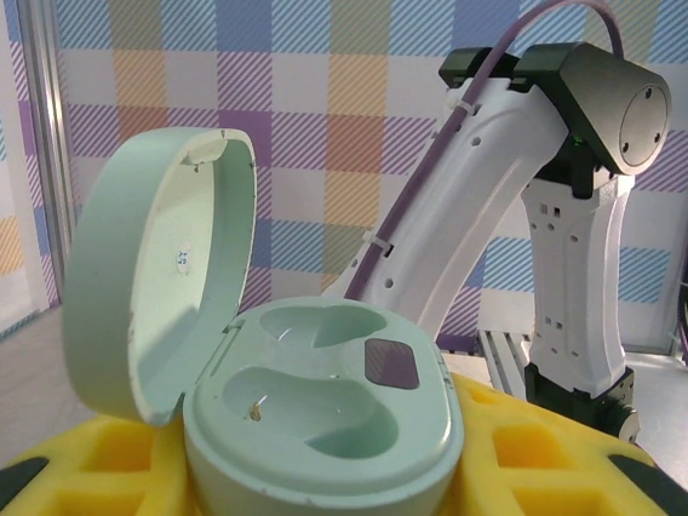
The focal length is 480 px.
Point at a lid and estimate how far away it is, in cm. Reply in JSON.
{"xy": [162, 236], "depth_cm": 7.4}
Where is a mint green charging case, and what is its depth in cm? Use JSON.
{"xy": [316, 401], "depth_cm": 6.7}
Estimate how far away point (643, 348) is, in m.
0.745
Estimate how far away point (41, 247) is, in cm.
82.7
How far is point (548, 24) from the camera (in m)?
0.652
